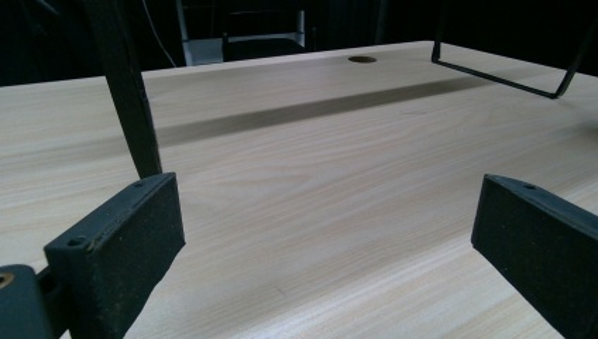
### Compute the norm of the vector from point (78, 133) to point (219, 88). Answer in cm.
17.1 centimetres

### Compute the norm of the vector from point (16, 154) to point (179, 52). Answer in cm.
195.8 centimetres

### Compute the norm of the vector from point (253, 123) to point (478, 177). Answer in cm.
20.7 centimetres

